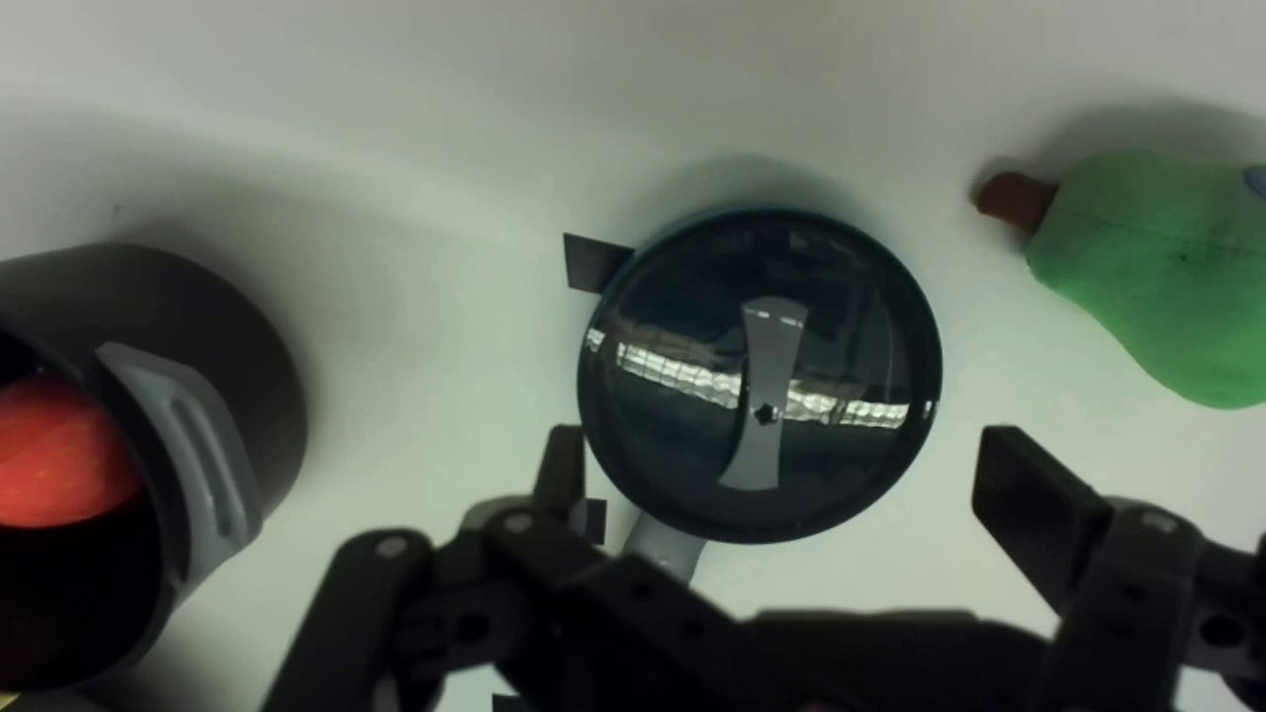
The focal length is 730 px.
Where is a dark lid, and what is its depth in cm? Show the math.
Pixel: (763, 347)
Endpoints: (579, 376), (941, 376)
Span in pixels = 941 − 579 = 362 px
Physical span ≈ 10.9 cm
Distance from the camera = focal length × physical span ÷ span in pixels = 730 × 10.9 ÷ 362 = 22.0 cm
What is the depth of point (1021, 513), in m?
0.141
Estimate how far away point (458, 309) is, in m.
0.245
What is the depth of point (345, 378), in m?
0.256
